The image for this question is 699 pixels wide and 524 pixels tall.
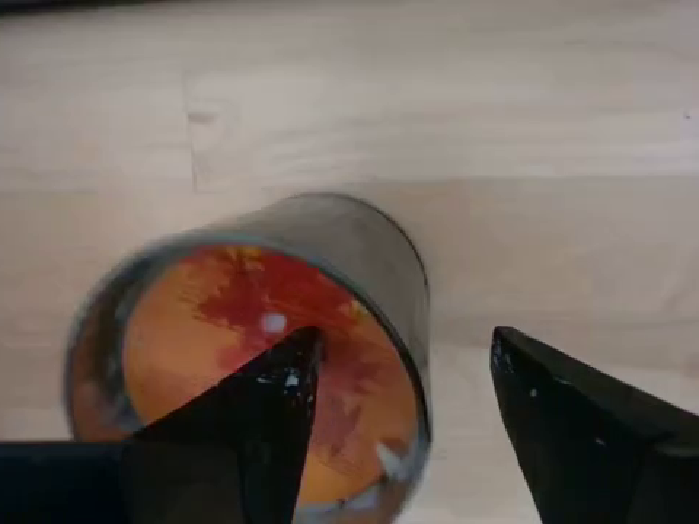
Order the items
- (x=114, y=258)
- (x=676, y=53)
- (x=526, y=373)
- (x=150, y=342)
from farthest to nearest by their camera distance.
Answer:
(x=114, y=258)
(x=676, y=53)
(x=150, y=342)
(x=526, y=373)

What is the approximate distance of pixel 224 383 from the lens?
78mm

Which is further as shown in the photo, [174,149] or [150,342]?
[174,149]

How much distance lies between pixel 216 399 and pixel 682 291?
0.526ft

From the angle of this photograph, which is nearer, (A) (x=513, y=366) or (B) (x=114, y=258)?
(A) (x=513, y=366)

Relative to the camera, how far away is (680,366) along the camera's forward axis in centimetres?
16.4

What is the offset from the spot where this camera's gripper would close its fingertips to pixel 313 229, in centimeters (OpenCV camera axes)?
(-2.1, -2.8, 0.9)

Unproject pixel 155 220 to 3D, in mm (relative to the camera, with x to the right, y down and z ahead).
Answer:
(-73, -16, 179)

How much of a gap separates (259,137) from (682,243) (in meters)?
0.148

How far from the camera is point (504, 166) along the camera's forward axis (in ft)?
0.519

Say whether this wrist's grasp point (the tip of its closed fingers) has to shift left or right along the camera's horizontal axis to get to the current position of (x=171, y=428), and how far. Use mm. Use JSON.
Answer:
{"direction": "left", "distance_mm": 36}

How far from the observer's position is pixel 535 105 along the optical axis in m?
0.153

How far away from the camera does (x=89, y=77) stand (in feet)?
0.561

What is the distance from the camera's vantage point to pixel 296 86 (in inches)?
6.38

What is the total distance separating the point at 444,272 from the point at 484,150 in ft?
0.144

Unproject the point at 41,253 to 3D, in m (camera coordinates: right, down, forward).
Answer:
(-0.122, -0.003, 0.188)

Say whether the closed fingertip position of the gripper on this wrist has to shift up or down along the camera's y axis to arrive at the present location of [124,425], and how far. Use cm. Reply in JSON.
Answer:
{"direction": "down", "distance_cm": 2.0}

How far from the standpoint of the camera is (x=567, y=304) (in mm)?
164

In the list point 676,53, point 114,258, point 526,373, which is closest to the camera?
point 526,373

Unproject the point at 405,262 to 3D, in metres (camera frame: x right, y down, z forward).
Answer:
(0.017, 0.000, 0.146)

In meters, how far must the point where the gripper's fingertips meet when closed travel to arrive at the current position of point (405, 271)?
0.035

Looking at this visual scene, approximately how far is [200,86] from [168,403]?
0.356 feet

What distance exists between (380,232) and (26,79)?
14.4cm

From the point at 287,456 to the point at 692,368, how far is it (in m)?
0.156

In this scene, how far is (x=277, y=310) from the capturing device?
10.9 cm

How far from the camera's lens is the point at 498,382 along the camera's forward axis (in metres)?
0.100

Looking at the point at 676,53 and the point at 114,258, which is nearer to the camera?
the point at 676,53
